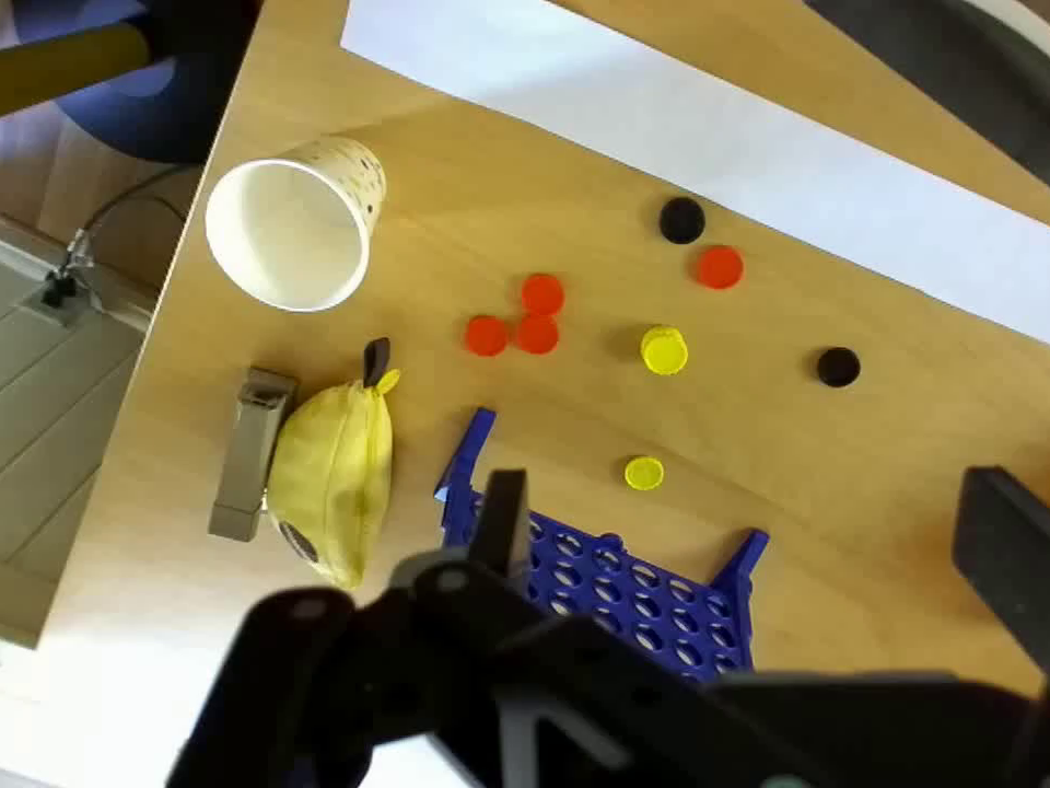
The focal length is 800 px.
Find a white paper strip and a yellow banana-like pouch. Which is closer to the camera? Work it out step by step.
White paper strip: pixel (768, 164), depth ~ 53.4 cm
Yellow banana-like pouch: pixel (335, 483), depth ~ 62.8 cm
Comparison: 53.4 < 62.8
Closer: white paper strip
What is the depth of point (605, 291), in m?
0.59
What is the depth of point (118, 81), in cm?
122.5
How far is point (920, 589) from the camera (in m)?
0.73
